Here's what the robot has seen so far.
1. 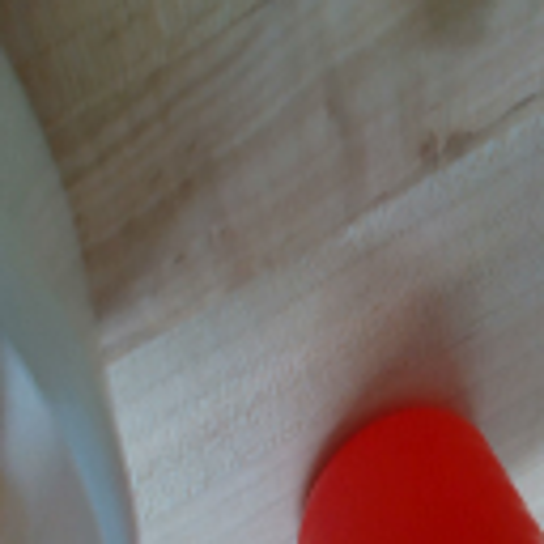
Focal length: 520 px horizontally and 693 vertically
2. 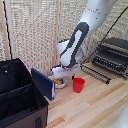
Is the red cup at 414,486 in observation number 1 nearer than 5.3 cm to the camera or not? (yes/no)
No.
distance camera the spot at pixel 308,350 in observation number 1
11.0 cm.
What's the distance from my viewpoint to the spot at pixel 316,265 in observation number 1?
10.1 cm.
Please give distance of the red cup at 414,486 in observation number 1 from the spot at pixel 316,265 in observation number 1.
4.1 cm.
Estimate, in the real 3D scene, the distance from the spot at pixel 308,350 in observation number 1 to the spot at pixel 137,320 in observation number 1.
3.5 cm.
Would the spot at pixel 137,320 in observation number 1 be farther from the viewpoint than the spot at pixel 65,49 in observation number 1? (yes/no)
Yes.
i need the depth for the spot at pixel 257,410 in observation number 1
11.4 cm.
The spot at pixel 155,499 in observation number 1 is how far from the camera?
12.0 cm.
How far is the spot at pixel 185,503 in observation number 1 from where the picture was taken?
12.3 cm.
